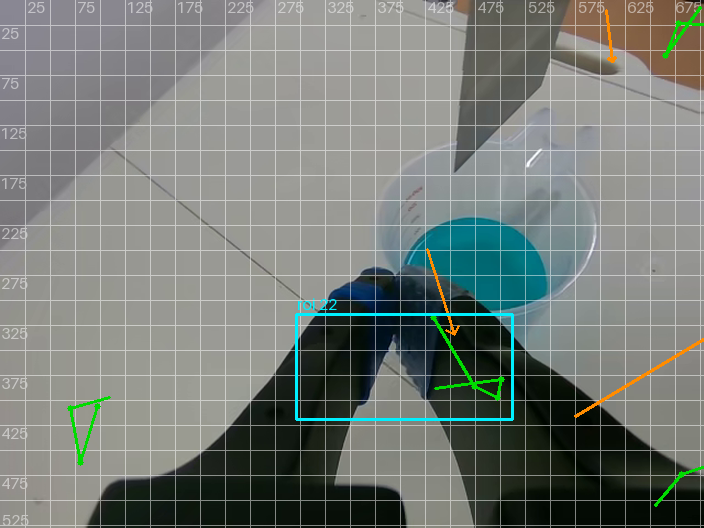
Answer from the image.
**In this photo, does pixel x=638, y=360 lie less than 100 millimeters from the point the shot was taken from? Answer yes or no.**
No.

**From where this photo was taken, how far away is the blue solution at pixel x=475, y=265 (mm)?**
Its depth is about 257 millimeters.

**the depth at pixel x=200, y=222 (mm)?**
Its depth is about 339 millimeters.

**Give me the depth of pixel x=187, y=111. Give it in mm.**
About 396 millimeters from the camera.

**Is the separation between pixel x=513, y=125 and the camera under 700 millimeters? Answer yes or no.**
Yes.

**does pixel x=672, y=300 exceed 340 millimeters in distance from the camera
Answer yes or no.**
No.

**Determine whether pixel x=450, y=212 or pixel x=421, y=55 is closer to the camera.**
That would be pixel x=450, y=212.

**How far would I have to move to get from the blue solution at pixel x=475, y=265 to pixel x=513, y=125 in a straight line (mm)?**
The distance is about 122 millimeters.

